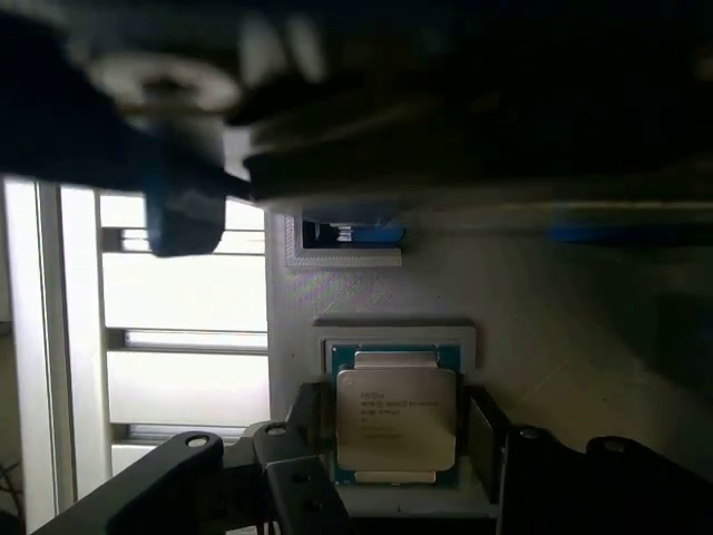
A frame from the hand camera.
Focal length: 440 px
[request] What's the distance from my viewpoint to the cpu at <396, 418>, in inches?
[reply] 6.0 inches.
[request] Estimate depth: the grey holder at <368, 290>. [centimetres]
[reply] Roughly 16.1 centimetres from the viewpoint.
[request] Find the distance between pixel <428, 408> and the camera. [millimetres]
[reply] Its depth is about 152 millimetres.
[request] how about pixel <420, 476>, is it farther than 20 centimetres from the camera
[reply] No
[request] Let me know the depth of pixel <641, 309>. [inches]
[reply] About 6.2 inches from the camera.
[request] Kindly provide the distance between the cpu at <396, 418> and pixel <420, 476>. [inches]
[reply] Estimated: 0.9 inches.
